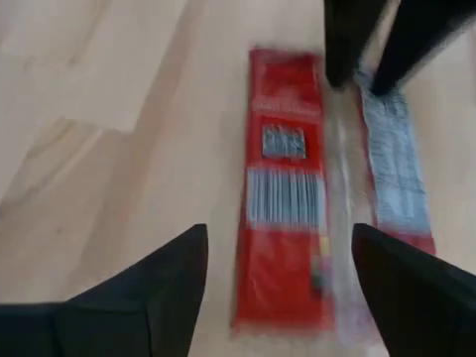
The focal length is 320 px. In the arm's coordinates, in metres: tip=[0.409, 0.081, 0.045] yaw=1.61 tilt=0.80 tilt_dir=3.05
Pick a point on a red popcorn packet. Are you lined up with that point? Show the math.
Red popcorn packet: pixel (283, 257)
Going straight down, the gripper lands at: (265, 259)
Gap right in the image: about 0.008 m
Gap up in the image: about 0.001 m
Image right, in the arm's axes = (cos(yaw), sin(yaw)) = (cos(1.61), sin(1.61)) = (-0.039, 0.999)
Image up, in the arm's axes = (-sin(yaw), cos(yaw)) = (-0.999, -0.039)
Move = gap right * image right + gap up * image up = 0.008 * (-0.039, 0.999) + 0.001 * (-0.999, -0.039) = (-0.001, 0.008) m
New position = tip + move = (0.409, 0.081) + (-0.001, 0.008) = (0.408, 0.089) m
Length of the move = sqrt((-0.001)^2 + 0.008^2) = 0.008 m
Lined up (within 0.02 m)? 0.008 < 0.02, so yes
